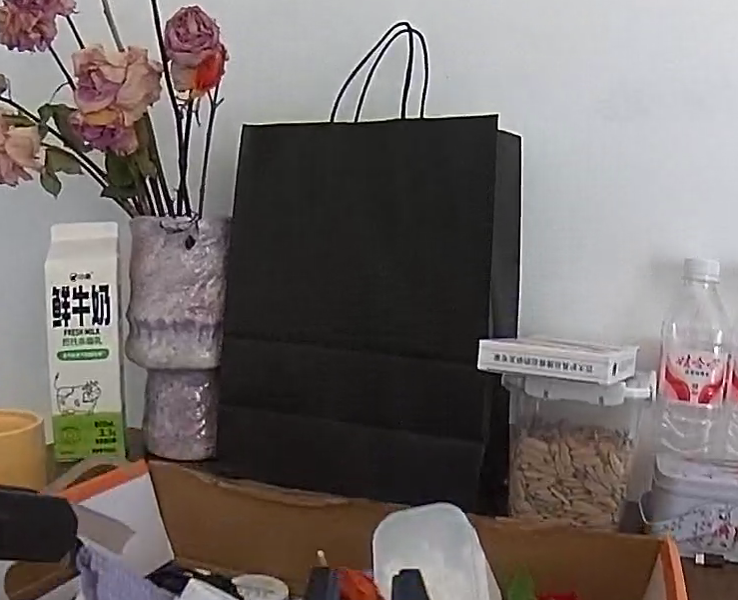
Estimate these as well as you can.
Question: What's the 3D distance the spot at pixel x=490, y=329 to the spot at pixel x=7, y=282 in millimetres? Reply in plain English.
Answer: Straight-line distance, the spot at pixel x=490, y=329 to the spot at pixel x=7, y=282: 696 mm.

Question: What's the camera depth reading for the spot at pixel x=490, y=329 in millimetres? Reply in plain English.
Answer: The spot at pixel x=490, y=329 is at a depth of 587 mm.

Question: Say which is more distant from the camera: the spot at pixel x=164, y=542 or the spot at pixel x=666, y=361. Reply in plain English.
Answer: As for the spot at pixel x=164, y=542 and the spot at pixel x=666, y=361, the farther away is the spot at pixel x=666, y=361.

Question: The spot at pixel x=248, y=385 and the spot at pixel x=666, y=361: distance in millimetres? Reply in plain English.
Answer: Taking depth into account, the spot at pixel x=248, y=385 and the spot at pixel x=666, y=361 are 374 mm apart.

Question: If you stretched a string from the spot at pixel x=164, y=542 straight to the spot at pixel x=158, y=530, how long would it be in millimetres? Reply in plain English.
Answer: The distance of the spot at pixel x=164, y=542 from the spot at pixel x=158, y=530 is about 10 mm.

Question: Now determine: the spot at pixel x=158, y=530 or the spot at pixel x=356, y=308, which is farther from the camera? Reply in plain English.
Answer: Of the two, the spot at pixel x=158, y=530 and the spot at pixel x=356, y=308, the farther is the spot at pixel x=356, y=308.

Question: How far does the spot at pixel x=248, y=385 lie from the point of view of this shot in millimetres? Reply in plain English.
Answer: The range from the camera to the spot at pixel x=248, y=385 is 677 mm.

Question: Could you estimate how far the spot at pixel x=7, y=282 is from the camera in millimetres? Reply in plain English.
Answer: In camera coordinates, the spot at pixel x=7, y=282 has a depth of 944 mm.

